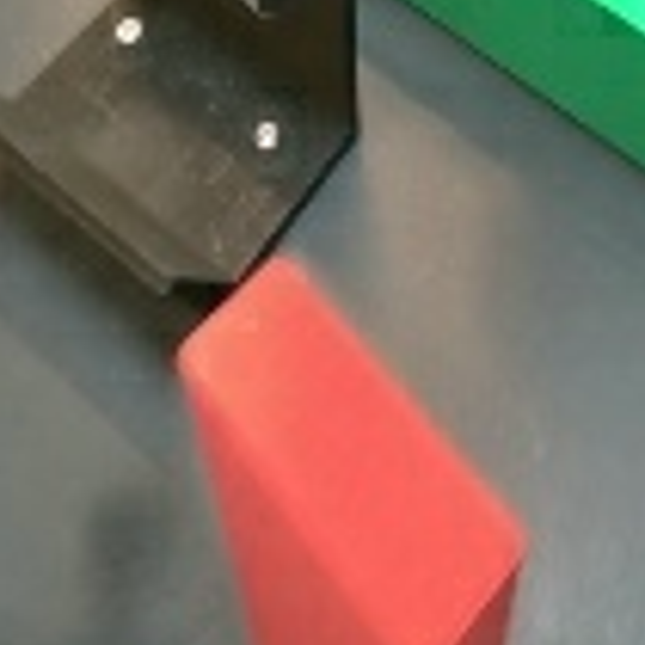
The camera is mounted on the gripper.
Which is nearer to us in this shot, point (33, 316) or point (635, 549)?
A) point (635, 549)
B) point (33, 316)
A
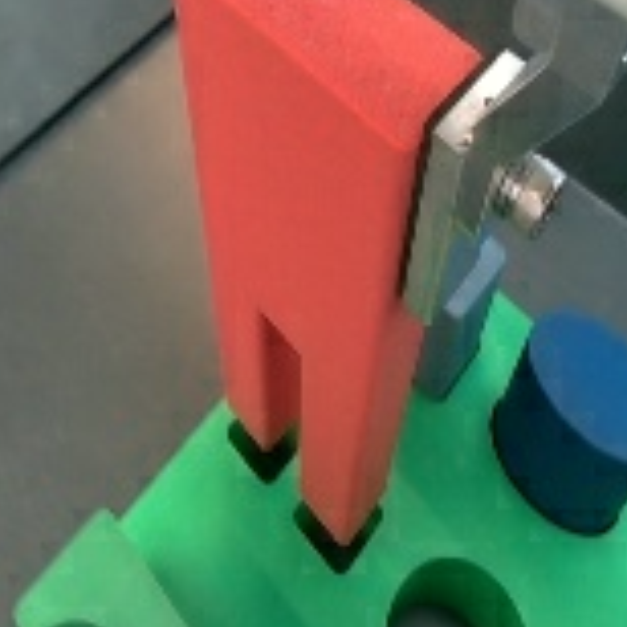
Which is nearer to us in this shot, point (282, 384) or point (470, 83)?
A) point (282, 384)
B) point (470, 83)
B
